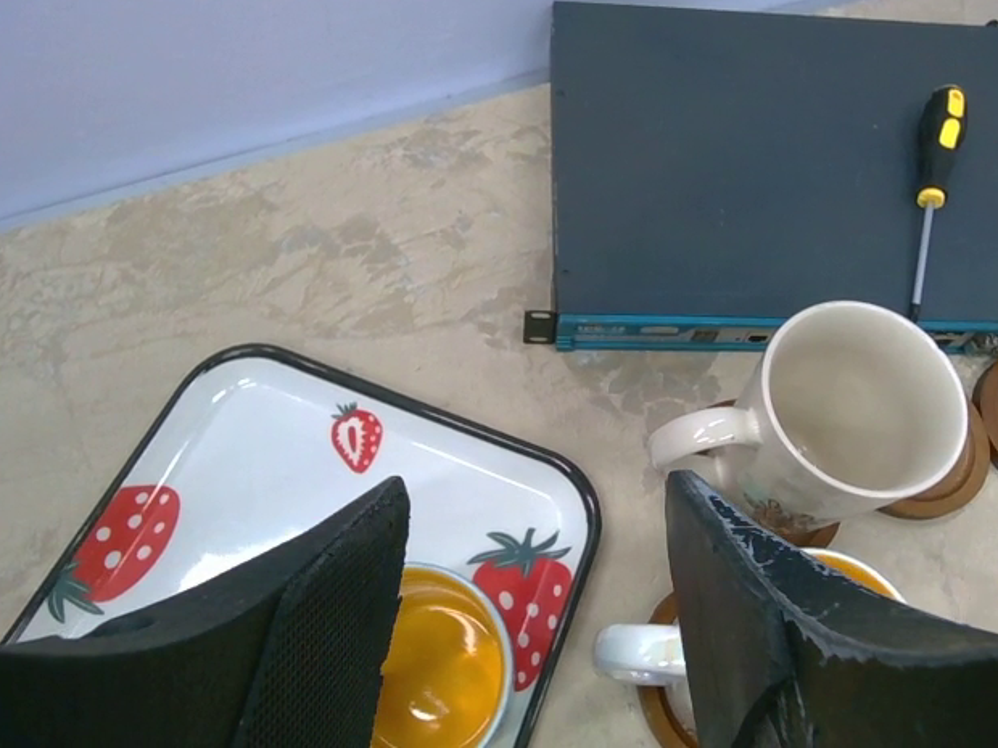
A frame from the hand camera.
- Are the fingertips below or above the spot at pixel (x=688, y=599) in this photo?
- Above.
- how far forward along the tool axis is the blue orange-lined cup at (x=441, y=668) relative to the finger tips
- 1.6 centimetres.
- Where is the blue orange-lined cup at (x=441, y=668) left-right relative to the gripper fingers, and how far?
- Left 4.7 centimetres.
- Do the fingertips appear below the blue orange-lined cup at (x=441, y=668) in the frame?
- No.
